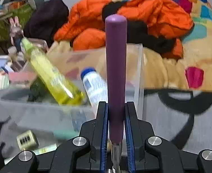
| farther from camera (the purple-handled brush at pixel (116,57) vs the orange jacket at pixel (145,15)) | the orange jacket |
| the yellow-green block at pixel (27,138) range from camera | 277 mm |
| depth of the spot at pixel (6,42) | 1825 mm |
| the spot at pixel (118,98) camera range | 102 mm |
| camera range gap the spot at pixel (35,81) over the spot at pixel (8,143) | 82 mm |
